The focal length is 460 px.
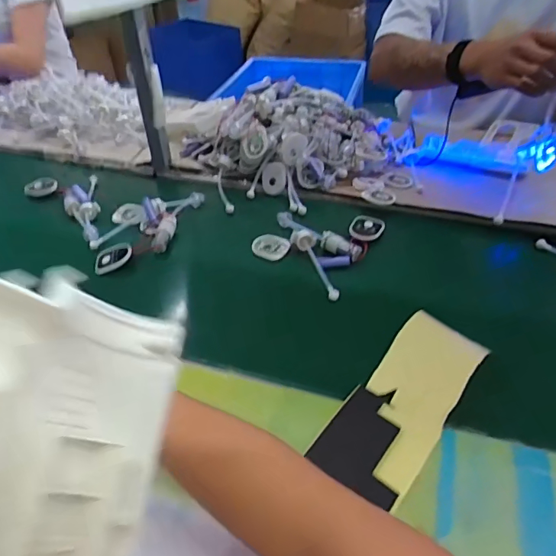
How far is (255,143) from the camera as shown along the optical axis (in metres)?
0.88

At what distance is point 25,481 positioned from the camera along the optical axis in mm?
173

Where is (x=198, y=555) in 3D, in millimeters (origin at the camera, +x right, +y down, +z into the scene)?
(-69, 240, 401)

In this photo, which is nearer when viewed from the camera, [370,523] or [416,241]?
[370,523]

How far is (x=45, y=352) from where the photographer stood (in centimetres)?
19.5

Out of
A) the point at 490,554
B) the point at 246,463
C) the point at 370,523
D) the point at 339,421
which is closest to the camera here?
the point at 370,523

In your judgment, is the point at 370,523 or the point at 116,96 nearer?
the point at 370,523

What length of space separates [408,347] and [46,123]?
95.1cm

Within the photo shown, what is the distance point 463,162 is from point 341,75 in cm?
118.2

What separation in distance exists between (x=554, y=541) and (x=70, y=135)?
1.10 m

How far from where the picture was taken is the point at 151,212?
2.638ft

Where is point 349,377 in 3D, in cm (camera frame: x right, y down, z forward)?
(10.1, 14.1, 65.8)

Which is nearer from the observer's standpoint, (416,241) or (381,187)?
(381,187)

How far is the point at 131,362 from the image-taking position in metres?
0.23

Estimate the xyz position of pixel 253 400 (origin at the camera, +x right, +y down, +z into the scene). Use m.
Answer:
(-0.027, 0.138, 0.524)

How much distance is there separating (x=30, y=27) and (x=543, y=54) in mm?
1308

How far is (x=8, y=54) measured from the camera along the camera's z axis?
123.2 centimetres

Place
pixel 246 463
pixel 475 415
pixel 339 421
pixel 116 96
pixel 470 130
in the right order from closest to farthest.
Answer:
pixel 246 463
pixel 339 421
pixel 475 415
pixel 116 96
pixel 470 130

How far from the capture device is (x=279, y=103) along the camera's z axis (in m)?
0.95

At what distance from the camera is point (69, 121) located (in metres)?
1.08

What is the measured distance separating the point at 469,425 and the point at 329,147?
1.887 feet

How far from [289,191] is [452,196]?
40.1 cm

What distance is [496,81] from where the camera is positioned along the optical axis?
31.63 inches
